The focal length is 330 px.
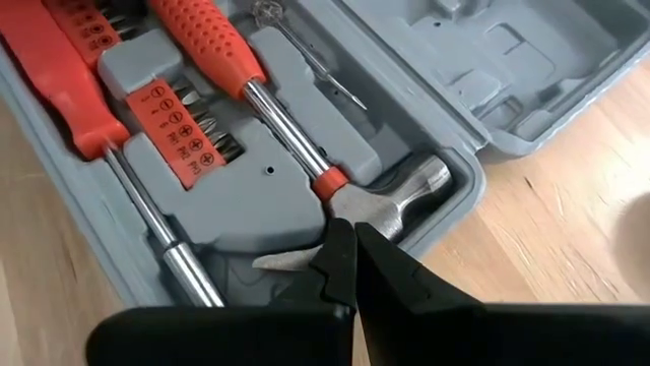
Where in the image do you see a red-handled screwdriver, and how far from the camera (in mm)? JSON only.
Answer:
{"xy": [70, 82], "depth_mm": 118}

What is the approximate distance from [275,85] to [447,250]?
87mm

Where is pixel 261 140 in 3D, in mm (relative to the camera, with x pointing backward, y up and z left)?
(-119, 16, 23)

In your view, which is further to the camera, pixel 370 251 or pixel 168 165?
pixel 168 165

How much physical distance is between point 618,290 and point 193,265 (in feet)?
0.478

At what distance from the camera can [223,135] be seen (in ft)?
0.397

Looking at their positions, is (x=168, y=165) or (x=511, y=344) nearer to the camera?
(x=511, y=344)

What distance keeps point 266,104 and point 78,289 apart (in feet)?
0.282

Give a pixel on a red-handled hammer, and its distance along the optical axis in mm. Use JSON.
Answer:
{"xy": [295, 142], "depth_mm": 117}

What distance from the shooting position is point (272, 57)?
0.128 meters

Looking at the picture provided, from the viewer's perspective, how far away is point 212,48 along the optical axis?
0.394ft

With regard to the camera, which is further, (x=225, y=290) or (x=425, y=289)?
(x=225, y=290)

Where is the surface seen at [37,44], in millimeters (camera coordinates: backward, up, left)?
(-120, 51, 106)

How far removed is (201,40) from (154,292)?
0.292 ft

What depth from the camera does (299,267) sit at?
10.7 centimetres

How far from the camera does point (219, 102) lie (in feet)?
0.409

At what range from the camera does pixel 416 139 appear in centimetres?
12.2

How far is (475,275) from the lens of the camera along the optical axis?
11.3 cm

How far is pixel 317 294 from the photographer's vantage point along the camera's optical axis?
0.062m
